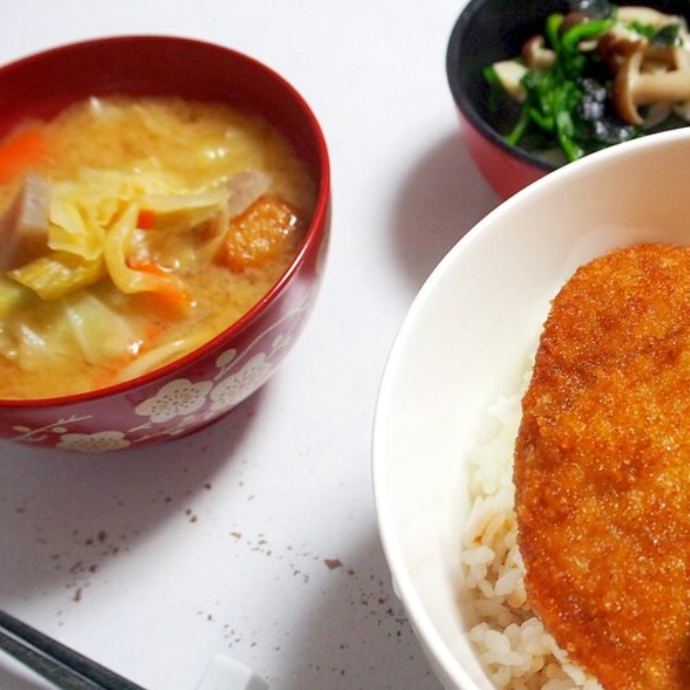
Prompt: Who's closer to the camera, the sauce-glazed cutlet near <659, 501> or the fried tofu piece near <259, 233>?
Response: The sauce-glazed cutlet.

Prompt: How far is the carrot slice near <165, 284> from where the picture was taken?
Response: 0.39 m.

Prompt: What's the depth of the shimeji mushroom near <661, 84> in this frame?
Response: 0.43 m.

